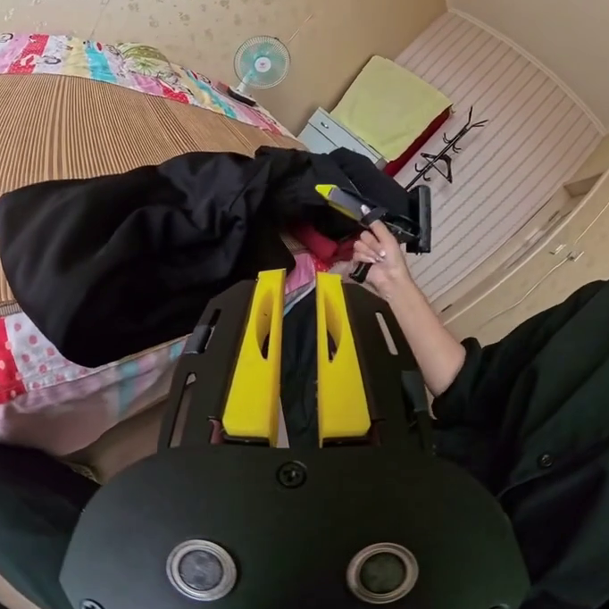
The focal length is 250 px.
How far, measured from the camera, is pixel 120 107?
44.1 cm

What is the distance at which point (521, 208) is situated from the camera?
2.181m

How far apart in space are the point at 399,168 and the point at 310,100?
1313mm

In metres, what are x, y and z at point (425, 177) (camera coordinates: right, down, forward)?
(1.449, -1.481, 2.534)

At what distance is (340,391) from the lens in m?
0.074

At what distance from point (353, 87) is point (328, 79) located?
0.358 meters

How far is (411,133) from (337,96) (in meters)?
1.012

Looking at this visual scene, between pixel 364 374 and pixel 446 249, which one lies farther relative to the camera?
pixel 446 249

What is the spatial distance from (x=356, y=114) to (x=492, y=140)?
167.2cm

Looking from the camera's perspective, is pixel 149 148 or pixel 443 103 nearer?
pixel 149 148

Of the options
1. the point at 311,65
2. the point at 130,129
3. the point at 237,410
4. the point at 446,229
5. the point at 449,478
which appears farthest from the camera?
the point at 446,229

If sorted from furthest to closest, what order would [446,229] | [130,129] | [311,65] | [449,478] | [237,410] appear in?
[446,229]
[311,65]
[130,129]
[237,410]
[449,478]

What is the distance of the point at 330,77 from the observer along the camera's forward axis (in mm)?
2037

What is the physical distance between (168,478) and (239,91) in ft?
7.361

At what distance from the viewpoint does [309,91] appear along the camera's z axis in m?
2.075

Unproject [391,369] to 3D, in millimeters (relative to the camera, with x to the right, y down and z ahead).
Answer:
(29, 22, 80)

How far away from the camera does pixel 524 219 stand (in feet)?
7.248

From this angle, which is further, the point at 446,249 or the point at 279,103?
the point at 446,249

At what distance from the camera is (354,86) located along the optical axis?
220.0cm

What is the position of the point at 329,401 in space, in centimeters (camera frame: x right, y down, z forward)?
(0.7, 2.9, 7.2)

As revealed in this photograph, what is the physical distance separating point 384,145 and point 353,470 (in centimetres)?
305.8

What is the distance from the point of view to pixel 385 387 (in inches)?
2.93

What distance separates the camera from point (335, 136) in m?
2.372
